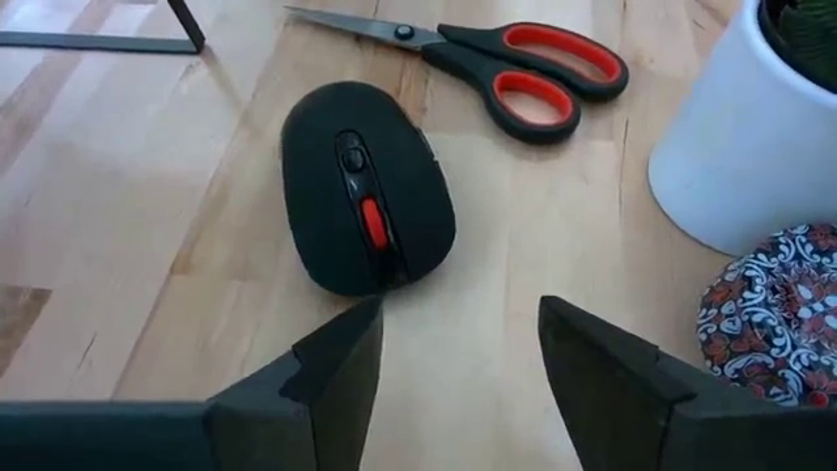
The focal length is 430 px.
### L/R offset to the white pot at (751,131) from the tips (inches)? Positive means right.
3.6

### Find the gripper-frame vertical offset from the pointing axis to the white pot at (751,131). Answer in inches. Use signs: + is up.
1.7

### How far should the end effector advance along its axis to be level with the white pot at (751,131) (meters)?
0.037

